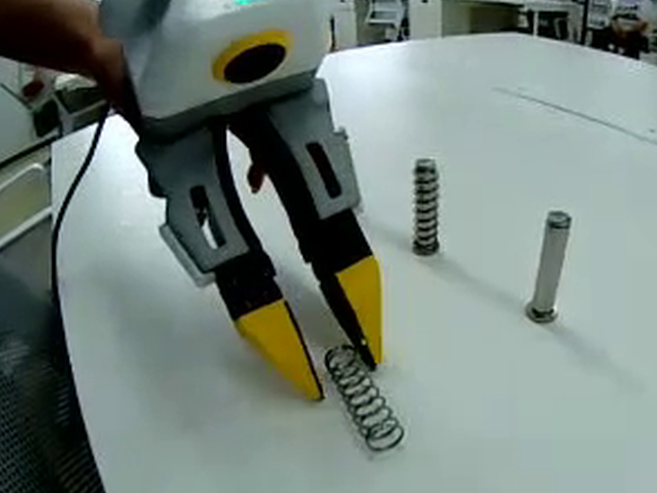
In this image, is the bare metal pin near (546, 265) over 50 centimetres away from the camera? no
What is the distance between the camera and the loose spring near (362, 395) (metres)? Around 0.184 metres.
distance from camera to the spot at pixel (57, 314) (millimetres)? It's roughly 297 millimetres from the lens.
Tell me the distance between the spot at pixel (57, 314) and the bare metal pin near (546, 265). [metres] It's about 0.314 metres.
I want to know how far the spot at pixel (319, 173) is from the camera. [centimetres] Around 20.1 centimetres.
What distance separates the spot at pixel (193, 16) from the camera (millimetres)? The spot at pixel (193, 16) sits about 128 millimetres away.
